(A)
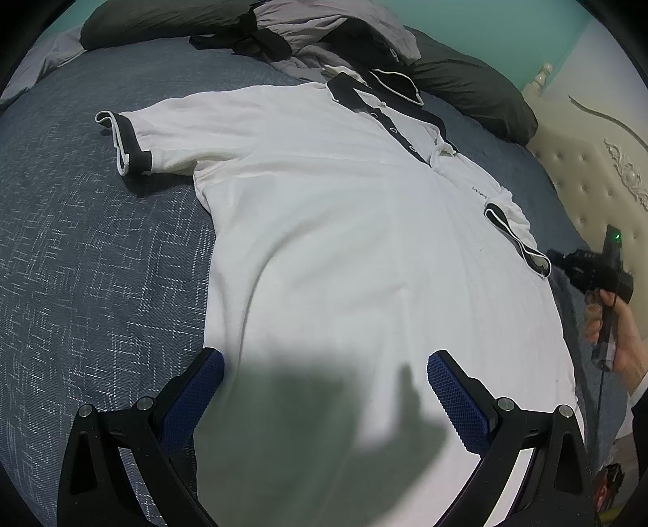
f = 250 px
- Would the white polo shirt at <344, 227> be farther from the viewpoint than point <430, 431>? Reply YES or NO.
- YES
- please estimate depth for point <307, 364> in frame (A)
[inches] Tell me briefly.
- Roughly 4.7 inches.
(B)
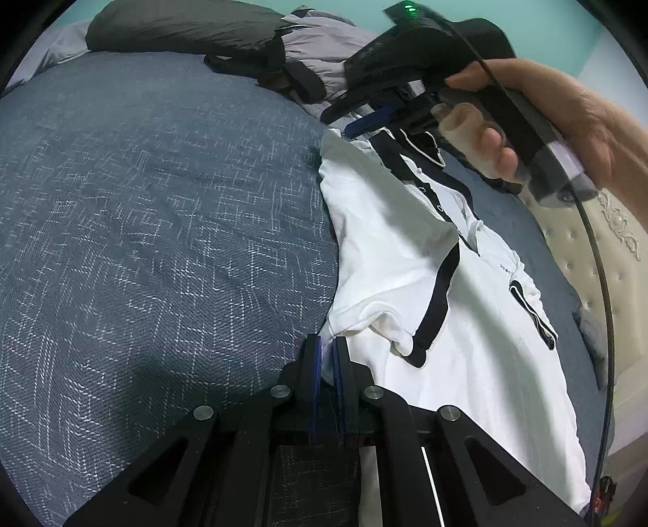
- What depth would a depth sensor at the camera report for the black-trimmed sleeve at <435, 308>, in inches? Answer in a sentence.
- Its depth is about 6.0 inches.
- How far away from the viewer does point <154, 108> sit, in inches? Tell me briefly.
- About 6.9 inches.
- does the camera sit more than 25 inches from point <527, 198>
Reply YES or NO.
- YES
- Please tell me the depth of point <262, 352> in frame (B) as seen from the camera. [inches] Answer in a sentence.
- The camera is 4.0 inches from point <262, 352> in frame (B).
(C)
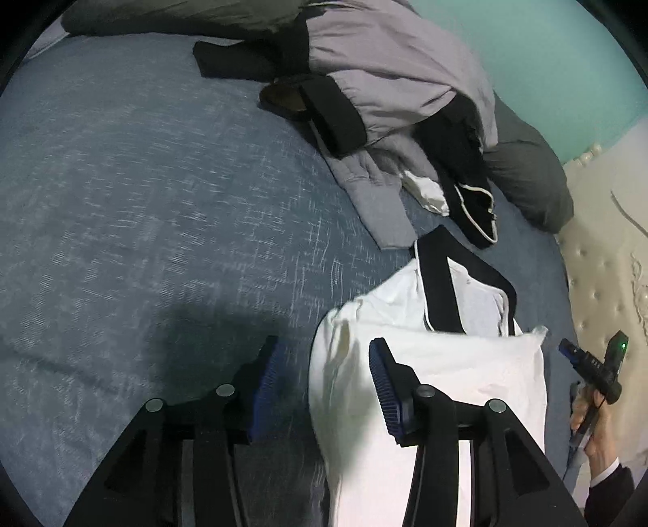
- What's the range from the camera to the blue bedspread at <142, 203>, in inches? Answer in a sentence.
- That's 5.5 inches.
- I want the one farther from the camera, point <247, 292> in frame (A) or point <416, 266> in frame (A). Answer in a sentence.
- Point <416, 266> in frame (A) is the farther one.
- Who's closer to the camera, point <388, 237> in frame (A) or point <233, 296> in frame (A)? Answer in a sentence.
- Point <233, 296> in frame (A) is closer.
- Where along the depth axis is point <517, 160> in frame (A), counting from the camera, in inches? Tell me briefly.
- Around 25.5 inches.
